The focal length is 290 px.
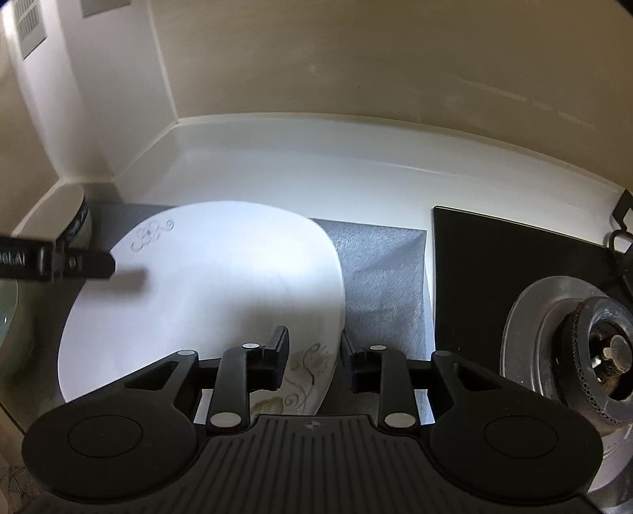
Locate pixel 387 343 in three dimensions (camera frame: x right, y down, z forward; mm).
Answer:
(49, 51, 183)

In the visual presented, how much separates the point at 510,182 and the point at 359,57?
23.7cm

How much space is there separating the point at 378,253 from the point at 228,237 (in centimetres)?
12.4

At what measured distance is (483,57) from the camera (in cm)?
22.2

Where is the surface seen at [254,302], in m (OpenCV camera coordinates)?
(-0.040, 0.027, 0.207)

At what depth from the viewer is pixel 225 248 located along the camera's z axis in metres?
0.236

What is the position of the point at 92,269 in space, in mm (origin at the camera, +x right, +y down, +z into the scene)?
(-124, 3, 136)

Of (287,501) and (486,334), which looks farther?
(486,334)

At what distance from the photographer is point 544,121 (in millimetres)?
245

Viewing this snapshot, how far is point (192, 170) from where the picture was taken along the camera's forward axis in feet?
1.232

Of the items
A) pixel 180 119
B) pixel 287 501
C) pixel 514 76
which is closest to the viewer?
pixel 287 501

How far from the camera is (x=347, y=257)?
0.238 m

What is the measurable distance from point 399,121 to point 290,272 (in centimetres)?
23.6

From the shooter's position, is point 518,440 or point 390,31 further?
point 390,31

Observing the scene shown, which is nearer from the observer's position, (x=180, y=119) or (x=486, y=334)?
(x=486, y=334)

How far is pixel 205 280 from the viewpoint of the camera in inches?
8.86

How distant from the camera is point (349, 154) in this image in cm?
35.1

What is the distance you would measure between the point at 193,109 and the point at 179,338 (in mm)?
332

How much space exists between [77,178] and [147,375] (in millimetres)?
394

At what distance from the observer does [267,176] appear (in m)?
0.346

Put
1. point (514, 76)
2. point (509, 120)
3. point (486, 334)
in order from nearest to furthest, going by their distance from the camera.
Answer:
point (486, 334) < point (514, 76) < point (509, 120)

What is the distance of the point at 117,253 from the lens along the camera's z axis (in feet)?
0.718

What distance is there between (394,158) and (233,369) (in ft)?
1.073
